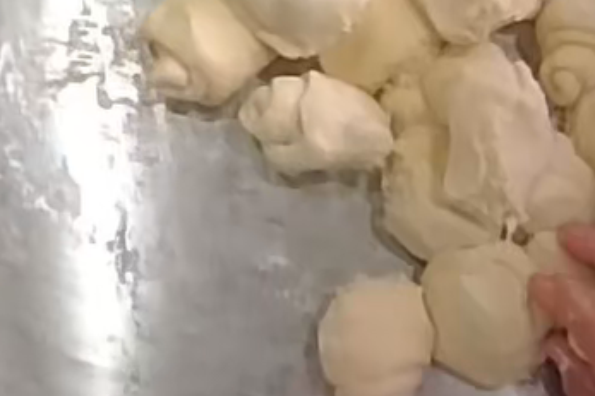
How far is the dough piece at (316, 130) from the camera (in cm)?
47.1
